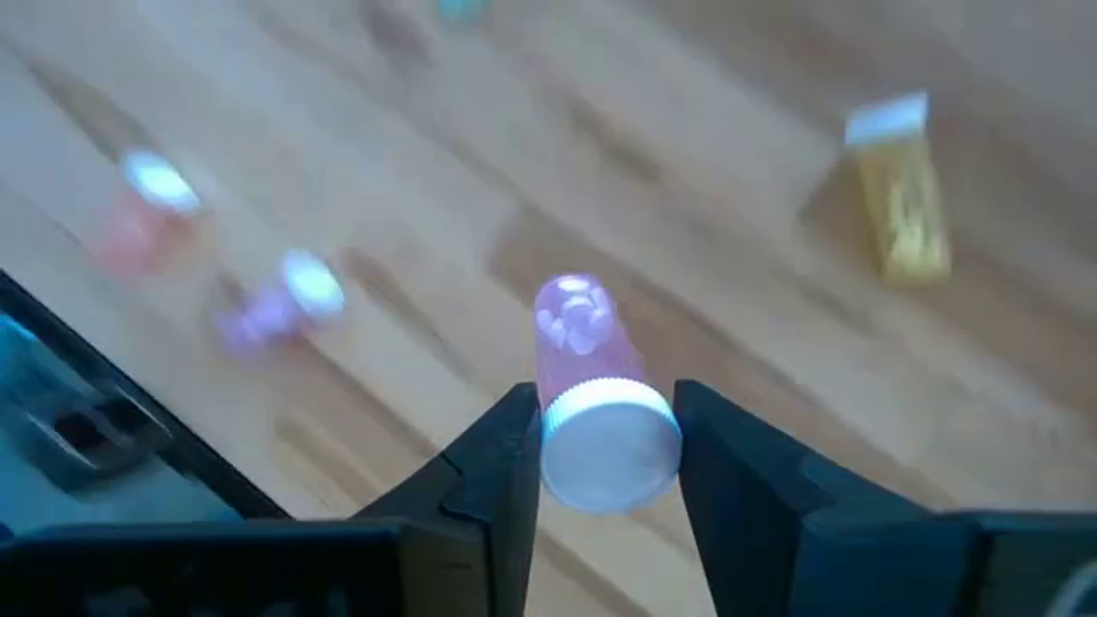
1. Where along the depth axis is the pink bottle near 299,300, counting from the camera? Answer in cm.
28 cm
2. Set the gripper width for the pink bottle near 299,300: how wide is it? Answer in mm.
33 mm
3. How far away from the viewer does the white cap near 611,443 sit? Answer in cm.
9 cm
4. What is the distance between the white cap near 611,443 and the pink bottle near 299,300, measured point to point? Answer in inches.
9 in
